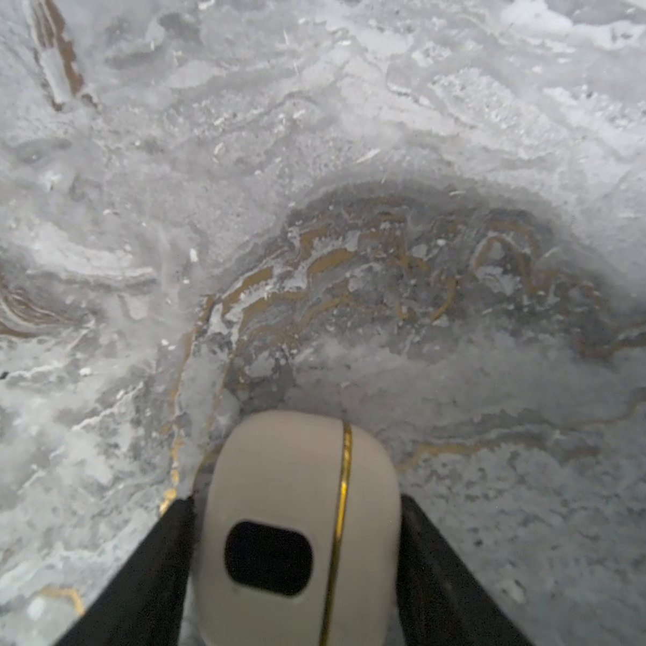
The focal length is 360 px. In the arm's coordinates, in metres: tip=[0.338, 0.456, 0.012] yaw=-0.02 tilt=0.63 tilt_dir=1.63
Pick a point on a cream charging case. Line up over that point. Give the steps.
Cream charging case: at (274, 470)
Where the gripper would land: (286, 519)
Gap right in the picture ~ -0.002 m
Gap up in the picture ~ 0.015 m
Picture right, in the arm's axes = (cos(yaw), sin(yaw)) = (cos(-0.02), sin(-0.02)) = (1.000, -0.020)
Picture up, in the arm's axes = (-sin(yaw), cos(yaw)) = (0.020, 1.000)
Move = gap right * picture right + gap up * picture up = -0.002 * (1.000, -0.020) + 0.015 * (0.020, 1.000) = (-0.002, 0.015) m
Goal = tip + move = (0.338, 0.456) + (-0.002, 0.015) = (0.336, 0.471) m
Distance to move = sqrt((-0.002)**2 + 0.015**2) = 0.015 m
Lined up already (within 0.02 m)? 0.015 < 0.02, so yes
